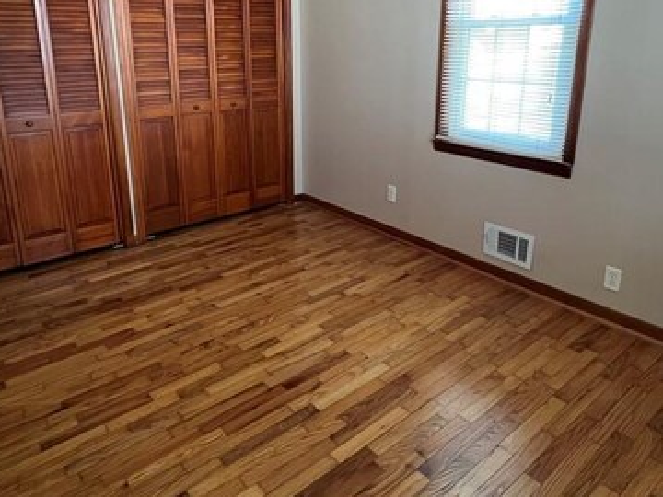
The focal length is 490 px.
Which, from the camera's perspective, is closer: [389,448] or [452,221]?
[389,448]

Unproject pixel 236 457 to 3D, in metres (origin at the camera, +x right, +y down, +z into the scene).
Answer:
(-0.34, 0.72, 1.86)

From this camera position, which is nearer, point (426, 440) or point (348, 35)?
point (426, 440)

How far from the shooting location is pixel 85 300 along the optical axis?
9.16 ft

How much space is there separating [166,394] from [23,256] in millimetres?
1691

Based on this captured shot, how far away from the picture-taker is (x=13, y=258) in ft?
10.0

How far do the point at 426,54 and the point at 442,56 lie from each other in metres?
0.14

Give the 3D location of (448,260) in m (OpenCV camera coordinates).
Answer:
(0.76, 0.05, 3.30)

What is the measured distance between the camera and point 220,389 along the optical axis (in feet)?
7.11

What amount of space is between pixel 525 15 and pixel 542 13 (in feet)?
0.29

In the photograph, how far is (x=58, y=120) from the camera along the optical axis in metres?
2.93

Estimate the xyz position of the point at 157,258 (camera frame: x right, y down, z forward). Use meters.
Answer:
(-1.19, 0.05, 3.32)

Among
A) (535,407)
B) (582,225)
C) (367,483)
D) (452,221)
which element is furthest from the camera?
(452,221)

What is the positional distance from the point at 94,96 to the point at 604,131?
9.77 ft

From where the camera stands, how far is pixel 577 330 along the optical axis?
2.59m

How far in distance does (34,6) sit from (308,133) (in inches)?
87.6

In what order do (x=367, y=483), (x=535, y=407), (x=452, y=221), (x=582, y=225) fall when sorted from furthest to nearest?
(x=452, y=221), (x=582, y=225), (x=535, y=407), (x=367, y=483)

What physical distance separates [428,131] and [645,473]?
2.06 metres

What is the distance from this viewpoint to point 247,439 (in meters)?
1.93

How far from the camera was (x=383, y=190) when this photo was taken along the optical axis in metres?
3.62

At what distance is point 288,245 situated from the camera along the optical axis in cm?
352

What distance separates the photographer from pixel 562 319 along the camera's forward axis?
2.69m

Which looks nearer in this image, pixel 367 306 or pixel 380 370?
pixel 380 370
